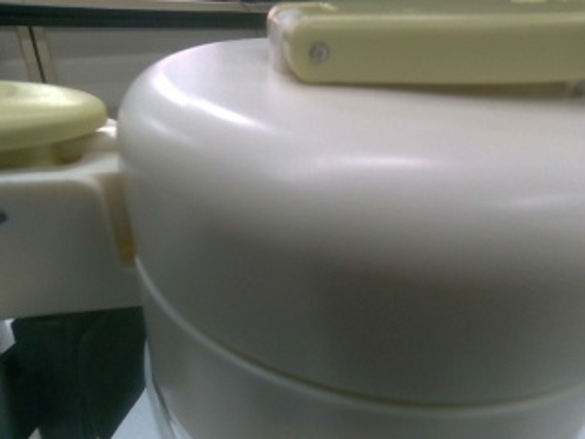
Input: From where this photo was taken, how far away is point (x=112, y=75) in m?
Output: 1.30 metres.
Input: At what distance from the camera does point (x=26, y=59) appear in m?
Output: 1.16 metres.
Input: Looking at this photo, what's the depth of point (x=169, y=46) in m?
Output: 1.36 metres.
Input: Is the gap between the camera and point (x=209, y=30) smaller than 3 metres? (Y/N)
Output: Y.
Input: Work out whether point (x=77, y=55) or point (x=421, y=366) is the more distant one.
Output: Point (x=77, y=55).
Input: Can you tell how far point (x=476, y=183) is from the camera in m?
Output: 0.04 metres.
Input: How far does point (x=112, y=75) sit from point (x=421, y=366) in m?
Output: 1.47 metres.
